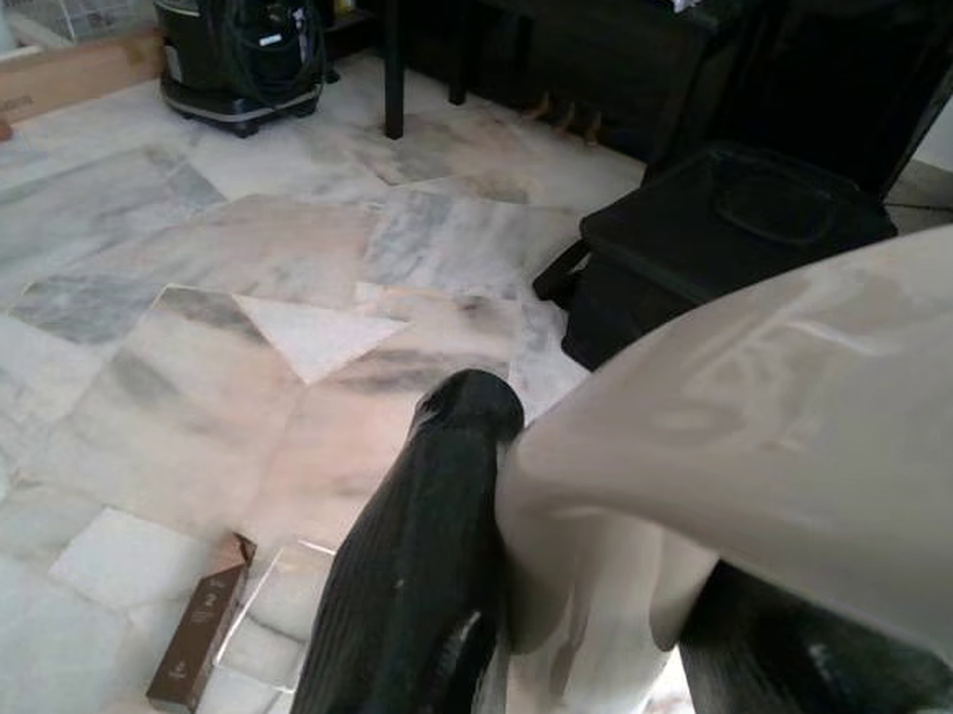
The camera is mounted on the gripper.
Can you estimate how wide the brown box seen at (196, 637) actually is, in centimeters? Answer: That'd be about 5.4 centimeters.
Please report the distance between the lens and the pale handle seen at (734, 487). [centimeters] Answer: About 8.1 centimeters from the camera.
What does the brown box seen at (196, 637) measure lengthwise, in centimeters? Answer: That's around 20.3 centimeters.
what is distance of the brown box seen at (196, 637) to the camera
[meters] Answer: About 0.730 meters from the camera.
